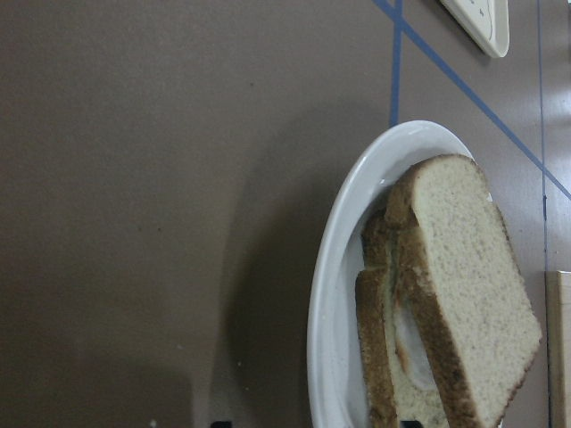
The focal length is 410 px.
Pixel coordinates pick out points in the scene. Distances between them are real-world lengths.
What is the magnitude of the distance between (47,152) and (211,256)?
0.230ft

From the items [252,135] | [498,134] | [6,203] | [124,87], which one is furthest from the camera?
[498,134]

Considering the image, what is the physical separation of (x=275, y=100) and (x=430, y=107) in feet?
0.56

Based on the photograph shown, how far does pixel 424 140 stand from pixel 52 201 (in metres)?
0.19

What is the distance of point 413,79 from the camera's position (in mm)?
304

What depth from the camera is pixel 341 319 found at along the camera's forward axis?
0.700 feet

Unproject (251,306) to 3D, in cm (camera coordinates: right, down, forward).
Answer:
(-1.5, 4.0, 18.2)

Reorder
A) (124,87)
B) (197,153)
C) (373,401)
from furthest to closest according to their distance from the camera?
1. (373,401)
2. (197,153)
3. (124,87)

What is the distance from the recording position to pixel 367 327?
21.6 centimetres

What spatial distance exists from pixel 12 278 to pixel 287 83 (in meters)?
0.14

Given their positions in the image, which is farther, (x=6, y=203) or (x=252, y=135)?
(x=252, y=135)

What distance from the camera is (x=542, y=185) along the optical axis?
1.819 ft

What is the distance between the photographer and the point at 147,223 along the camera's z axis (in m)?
0.15

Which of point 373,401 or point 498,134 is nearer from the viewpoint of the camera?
point 373,401

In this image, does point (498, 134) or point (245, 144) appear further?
point (498, 134)

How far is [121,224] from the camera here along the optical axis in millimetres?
143

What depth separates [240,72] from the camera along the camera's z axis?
0.18m

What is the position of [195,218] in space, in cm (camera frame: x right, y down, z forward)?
(-3.6, 0.1, 16.5)

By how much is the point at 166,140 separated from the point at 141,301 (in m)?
0.06

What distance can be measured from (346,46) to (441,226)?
11.8 centimetres

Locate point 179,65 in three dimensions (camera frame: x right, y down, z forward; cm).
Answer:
(-4.1, -5.9, 16.2)

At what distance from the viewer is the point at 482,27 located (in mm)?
403

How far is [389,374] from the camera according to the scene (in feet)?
0.68
